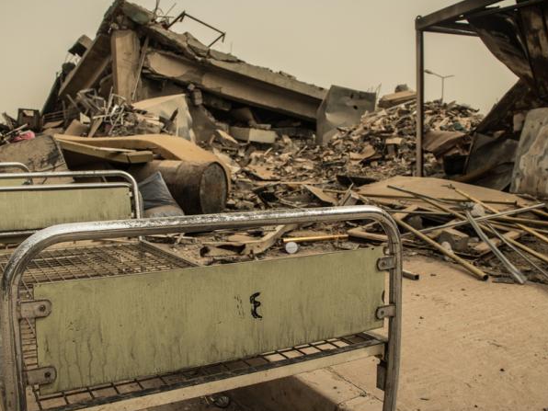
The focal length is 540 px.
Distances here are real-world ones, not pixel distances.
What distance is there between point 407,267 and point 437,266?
0.89 ft

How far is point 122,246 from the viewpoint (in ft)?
11.0

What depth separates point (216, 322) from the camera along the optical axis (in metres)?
1.47

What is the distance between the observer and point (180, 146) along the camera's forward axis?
788 cm

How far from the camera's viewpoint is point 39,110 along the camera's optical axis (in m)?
17.4

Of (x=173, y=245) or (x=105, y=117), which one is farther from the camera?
(x=105, y=117)

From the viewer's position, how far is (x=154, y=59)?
14.5 m

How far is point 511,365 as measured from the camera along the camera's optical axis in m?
2.74

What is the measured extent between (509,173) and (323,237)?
12.0 feet

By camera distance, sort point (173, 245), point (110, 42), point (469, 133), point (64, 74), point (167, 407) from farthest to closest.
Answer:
1. point (64, 74)
2. point (110, 42)
3. point (469, 133)
4. point (173, 245)
5. point (167, 407)

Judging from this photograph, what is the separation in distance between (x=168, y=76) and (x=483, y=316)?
42.4 feet

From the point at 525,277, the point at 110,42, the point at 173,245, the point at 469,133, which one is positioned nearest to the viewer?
the point at 525,277

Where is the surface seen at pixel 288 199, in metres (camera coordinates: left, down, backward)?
(-0.24, -0.11, -9.12)

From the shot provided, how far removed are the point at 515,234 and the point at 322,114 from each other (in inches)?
450

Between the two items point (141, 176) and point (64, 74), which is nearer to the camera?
point (141, 176)

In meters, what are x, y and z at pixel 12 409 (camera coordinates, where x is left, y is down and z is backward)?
(0.60, 0.47, -1.23)

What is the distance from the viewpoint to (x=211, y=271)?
145 centimetres

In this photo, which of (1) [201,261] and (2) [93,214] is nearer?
(2) [93,214]

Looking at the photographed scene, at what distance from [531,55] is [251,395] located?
670cm

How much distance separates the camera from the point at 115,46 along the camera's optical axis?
13984 millimetres

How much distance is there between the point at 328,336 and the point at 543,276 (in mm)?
3494

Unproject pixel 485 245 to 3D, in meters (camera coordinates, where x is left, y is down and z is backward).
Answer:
(-2.06, 0.39, -5.19)

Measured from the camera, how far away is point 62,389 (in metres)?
1.30
